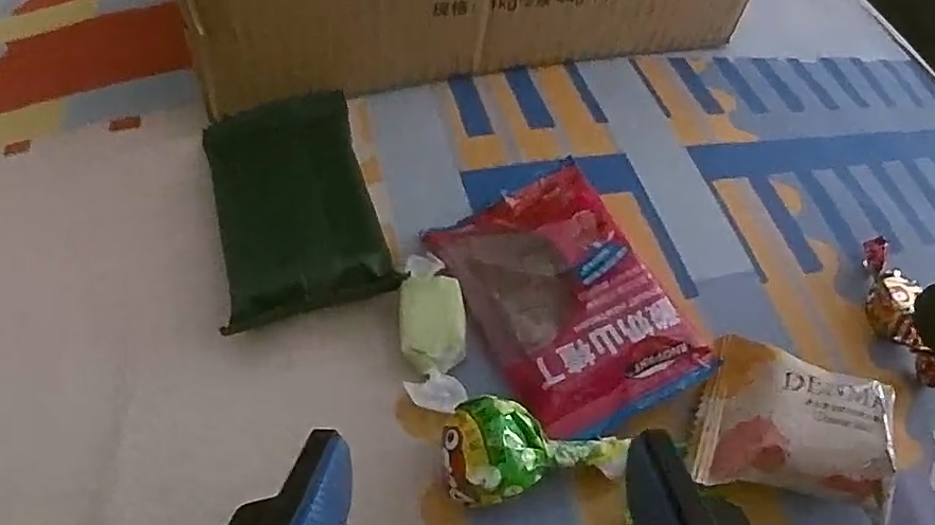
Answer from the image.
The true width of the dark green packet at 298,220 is 46 millimeters.
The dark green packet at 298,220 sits 186 millimeters from the camera.
